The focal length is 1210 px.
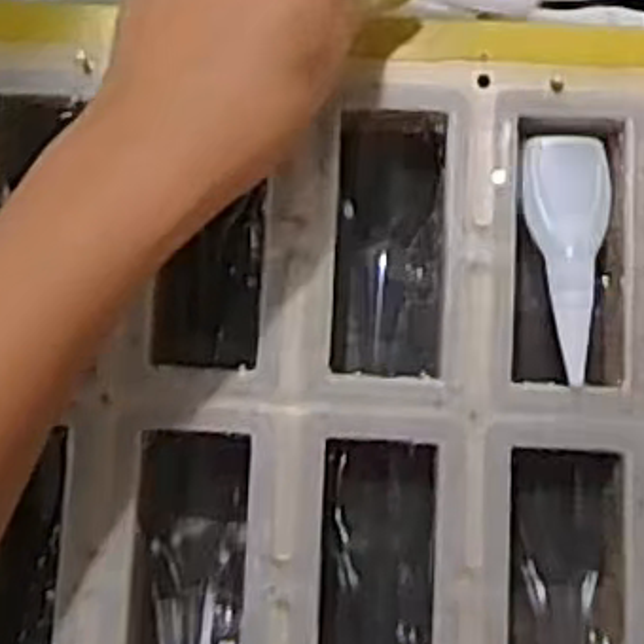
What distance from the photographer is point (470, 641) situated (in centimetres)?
40.7

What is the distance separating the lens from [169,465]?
1.370 feet

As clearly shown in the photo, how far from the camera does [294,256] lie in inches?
16.40

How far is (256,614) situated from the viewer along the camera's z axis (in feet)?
1.344

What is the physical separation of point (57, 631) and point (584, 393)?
0.624 feet

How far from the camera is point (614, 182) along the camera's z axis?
0.423m

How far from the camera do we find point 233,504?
41.4 cm

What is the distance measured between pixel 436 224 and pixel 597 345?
6.9 centimetres

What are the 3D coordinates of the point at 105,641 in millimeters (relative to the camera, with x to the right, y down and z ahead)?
(-70, 103, 410)

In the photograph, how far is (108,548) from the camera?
412 millimetres

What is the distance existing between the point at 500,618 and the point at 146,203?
0.183 m

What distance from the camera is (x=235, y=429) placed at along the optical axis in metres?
0.415

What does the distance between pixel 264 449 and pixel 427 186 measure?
0.107 m

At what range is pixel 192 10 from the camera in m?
0.344

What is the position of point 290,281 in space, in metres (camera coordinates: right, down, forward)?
(-0.011, -0.014, 0.416)

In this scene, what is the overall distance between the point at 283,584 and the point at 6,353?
0.135 meters

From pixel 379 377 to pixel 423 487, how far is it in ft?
0.129

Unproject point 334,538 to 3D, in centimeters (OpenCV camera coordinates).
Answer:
(0.4, 7.2, 41.9)
